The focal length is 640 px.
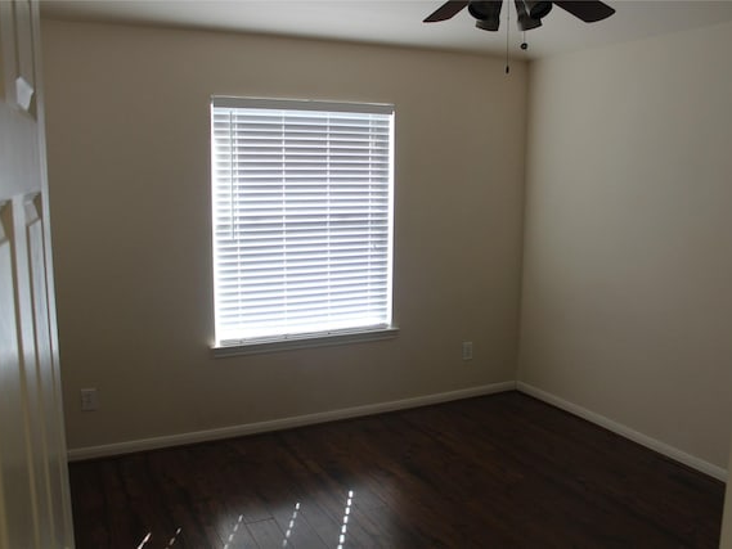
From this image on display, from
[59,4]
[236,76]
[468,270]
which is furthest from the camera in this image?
[468,270]

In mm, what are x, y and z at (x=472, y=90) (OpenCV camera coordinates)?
(727, -1252, 4341)

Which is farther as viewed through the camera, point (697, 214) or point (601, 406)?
point (601, 406)

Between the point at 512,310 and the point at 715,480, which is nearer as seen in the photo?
the point at 715,480

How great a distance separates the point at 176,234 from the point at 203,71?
3.06ft

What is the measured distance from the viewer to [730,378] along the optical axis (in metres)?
3.31

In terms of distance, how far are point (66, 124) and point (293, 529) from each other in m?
2.36

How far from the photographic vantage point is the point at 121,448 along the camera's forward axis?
369 cm

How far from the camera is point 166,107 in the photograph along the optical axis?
11.7ft

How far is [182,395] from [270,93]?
6.11ft

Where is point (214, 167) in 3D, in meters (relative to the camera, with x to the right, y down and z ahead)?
(-0.88, -0.62, 3.75)

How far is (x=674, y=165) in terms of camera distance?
3515 mm

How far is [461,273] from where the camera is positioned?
4514mm

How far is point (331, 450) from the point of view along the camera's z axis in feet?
12.4

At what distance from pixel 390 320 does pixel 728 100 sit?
2.35 m

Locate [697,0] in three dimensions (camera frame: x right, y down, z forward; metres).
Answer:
(1.49, -1.23, 2.84)

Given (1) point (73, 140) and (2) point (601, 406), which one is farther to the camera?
(2) point (601, 406)

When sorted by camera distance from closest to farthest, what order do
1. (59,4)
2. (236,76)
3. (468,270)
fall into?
1. (59,4)
2. (236,76)
3. (468,270)

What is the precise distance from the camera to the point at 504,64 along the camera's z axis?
4422 mm

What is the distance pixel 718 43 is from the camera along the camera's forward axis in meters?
3.23

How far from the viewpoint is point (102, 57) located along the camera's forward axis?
11.2 ft

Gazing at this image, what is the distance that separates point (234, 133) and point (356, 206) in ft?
2.93

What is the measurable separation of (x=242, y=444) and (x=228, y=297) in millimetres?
883
